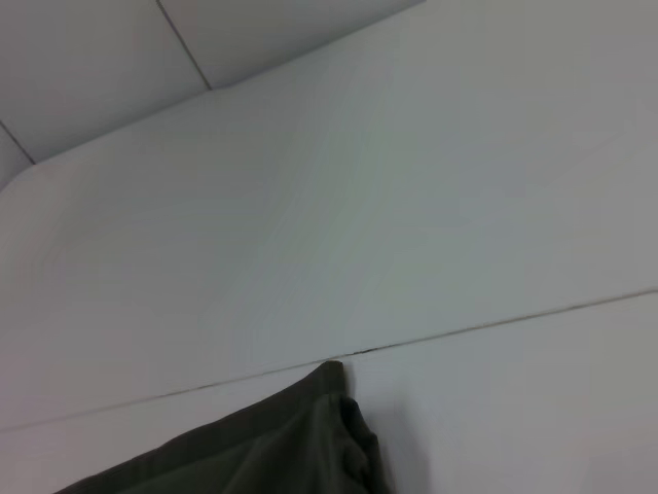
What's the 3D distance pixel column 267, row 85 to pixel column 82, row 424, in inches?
about 20.5in
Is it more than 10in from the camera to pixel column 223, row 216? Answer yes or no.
yes
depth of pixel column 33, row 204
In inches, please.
about 34.2in
